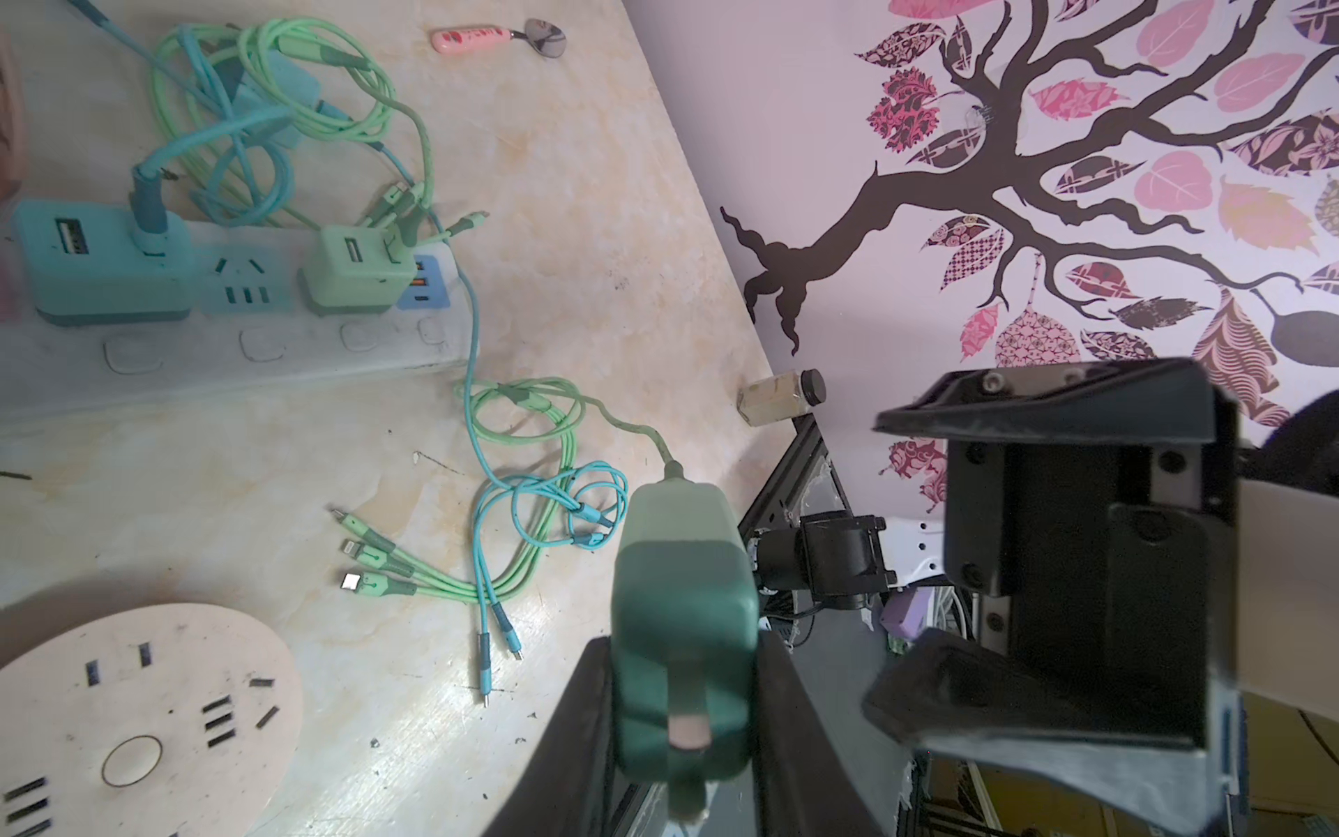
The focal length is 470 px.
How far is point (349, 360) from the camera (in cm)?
25.5
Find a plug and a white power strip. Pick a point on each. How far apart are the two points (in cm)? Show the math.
Plug: pixel (356, 280), depth: about 23.0 cm
White power strip: pixel (248, 338), depth: about 22.3 cm
Gap in the image plane: about 5.4 cm
Depth gap = 23.0 - 22.3 = 0.7 cm
Straight-line distance = sqrt(gap in the image plane^2 + depth gap^2) = sqrt(5.4^2 + 0.7^2) = 5.4 cm
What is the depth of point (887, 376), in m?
0.751
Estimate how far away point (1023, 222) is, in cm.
60.1
